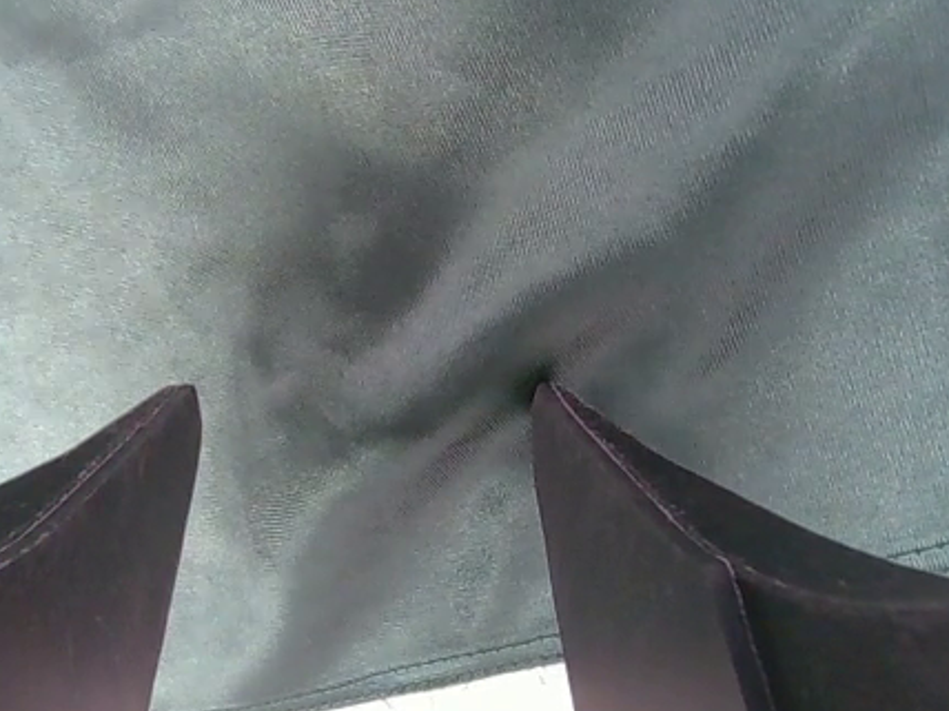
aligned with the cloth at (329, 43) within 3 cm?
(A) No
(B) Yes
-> A
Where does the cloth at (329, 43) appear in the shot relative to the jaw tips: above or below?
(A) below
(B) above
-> B
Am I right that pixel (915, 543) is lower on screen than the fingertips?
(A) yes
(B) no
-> A
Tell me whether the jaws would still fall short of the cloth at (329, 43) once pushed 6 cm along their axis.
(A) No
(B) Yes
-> A
